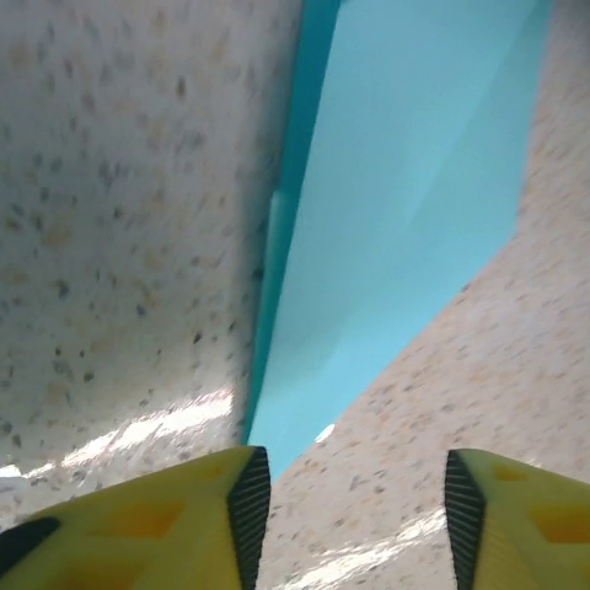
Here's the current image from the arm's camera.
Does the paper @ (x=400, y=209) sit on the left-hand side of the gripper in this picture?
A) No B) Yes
A
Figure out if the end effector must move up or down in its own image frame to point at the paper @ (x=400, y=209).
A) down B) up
B
